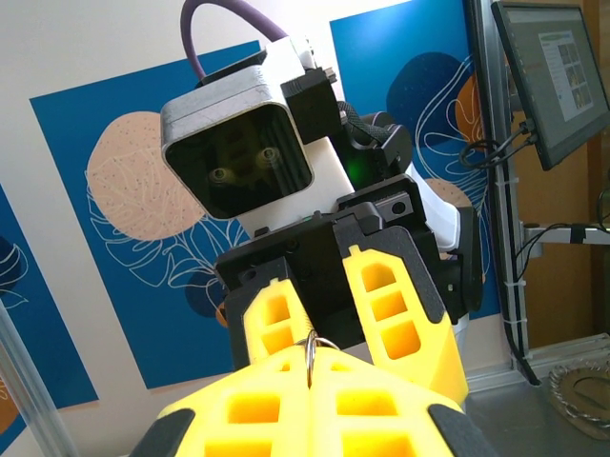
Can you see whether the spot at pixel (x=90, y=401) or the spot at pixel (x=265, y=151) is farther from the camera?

The spot at pixel (x=90, y=401) is farther.

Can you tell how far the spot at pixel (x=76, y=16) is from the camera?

60.9 cm, roughly.

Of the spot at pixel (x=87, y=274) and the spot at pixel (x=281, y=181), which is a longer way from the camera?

The more distant is the spot at pixel (x=87, y=274).

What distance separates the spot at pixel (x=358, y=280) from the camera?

Roughly 12.9 cm from the viewpoint.

